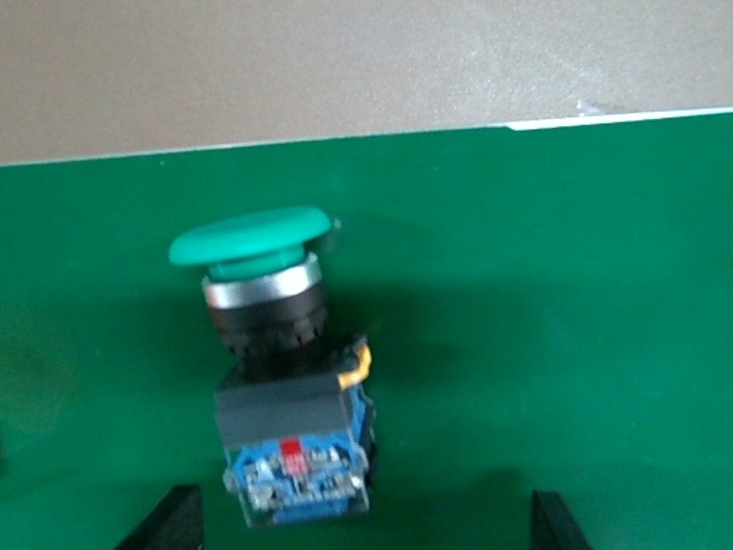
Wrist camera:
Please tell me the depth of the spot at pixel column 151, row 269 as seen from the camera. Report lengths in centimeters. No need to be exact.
about 16cm
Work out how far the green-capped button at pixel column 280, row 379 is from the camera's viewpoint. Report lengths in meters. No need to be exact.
about 0.14m
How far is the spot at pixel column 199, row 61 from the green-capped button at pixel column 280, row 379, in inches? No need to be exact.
about 6in
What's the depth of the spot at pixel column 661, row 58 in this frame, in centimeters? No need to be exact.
about 20cm
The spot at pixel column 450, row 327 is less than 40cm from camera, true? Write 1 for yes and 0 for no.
1
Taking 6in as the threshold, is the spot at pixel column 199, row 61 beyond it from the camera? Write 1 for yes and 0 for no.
1
